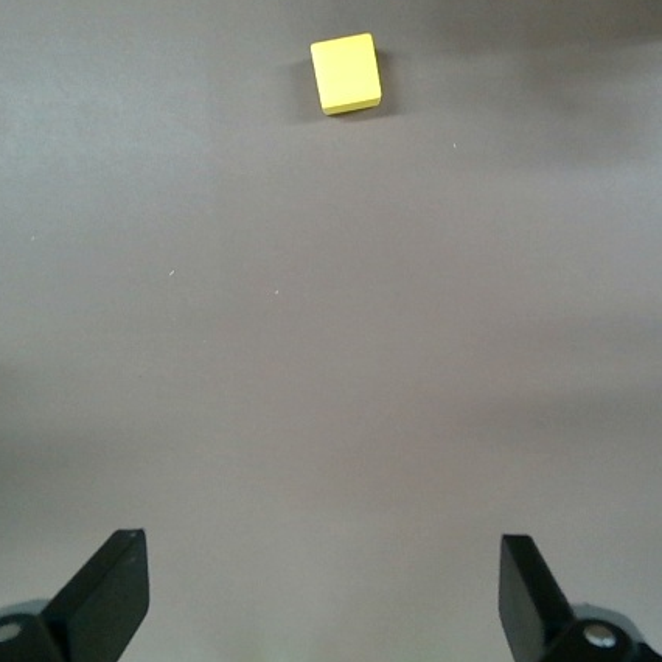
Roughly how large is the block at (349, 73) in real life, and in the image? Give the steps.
Physical size: about 5.1 cm
Edges: (316, 80), (379, 68)
Size in the image = sqrt((379 - 316)^2 + (80 - 68)^2) = 64 px
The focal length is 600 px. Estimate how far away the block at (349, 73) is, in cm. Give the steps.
Distance from the camera = focal length * physical size / size in the image = 600 * 5.1 / 64 = 47.8 cm
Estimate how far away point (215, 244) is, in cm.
55.6
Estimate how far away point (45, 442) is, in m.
0.598
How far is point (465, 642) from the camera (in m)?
0.657
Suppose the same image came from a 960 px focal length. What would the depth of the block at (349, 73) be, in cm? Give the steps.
Distance from the camera = focal length * physical size / size in the image = 960 * 5.1 / 64 = 76.5 cm
